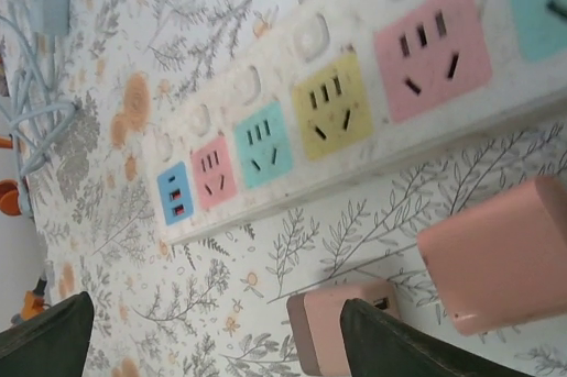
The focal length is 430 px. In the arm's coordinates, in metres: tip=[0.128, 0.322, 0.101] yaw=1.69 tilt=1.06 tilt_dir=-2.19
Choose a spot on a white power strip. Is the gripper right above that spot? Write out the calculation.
White power strip: at (369, 81)
Spot straight below the gripper: (374, 266)
Offset right in the picture ≈ 0.009 m
Offset up in the picture ≈ 0.078 m
Picture right, in the arm's axes = (cos(yaw), sin(yaw)) = (cos(1.69), sin(1.69)) = (-0.119, 0.993)
Picture up, in the arm's axes = (-sin(yaw), cos(yaw)) = (-0.993, -0.119)
Move = offset right · picture right + offset up · picture up = 0.009 · (-0.119, 0.993) + 0.078 · (-0.993, -0.119) = (-0.079, 0.000) m
New position = tip + move = (0.128, 0.322) + (-0.079, 0.000) = (0.049, 0.322) m
Length of the move = √((-0.079)² + 0.000²) = 0.079 m
Lined up (within 0.02 m)? 0.079 ≥ 0.02, so no
